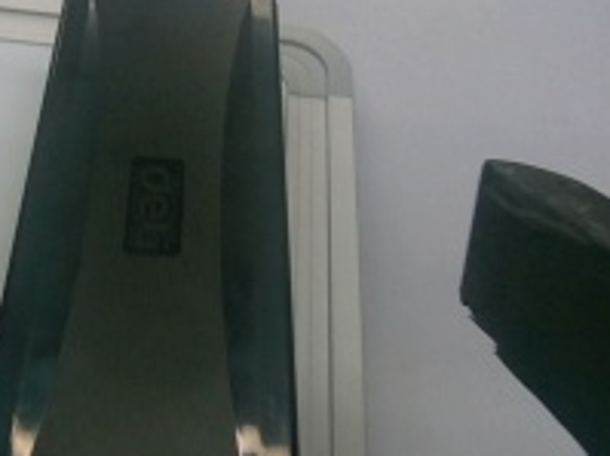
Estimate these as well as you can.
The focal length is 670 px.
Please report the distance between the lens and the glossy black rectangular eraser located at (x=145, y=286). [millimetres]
114 mm
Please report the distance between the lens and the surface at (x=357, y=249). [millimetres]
159 mm
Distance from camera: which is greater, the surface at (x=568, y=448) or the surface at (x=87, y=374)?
the surface at (x=568, y=448)
